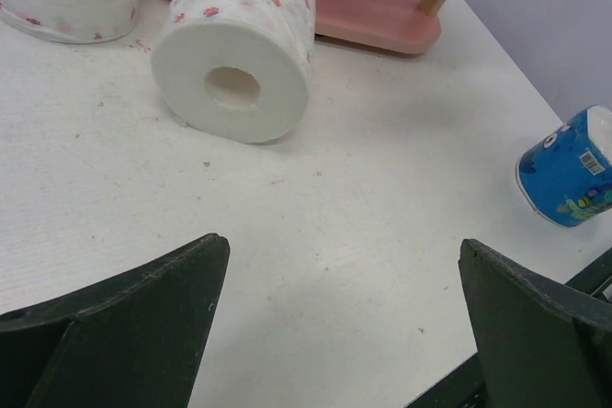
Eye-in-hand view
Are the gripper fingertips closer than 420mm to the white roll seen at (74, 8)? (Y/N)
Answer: Y.
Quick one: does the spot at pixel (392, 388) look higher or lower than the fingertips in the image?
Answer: The spot at pixel (392, 388) is lower in the image.
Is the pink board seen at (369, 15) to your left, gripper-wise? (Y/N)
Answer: N.
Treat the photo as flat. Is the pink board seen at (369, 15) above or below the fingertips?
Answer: In the photo, the pink board seen at (369, 15) is above the fingertips.
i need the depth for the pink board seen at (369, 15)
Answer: It's 479mm away.
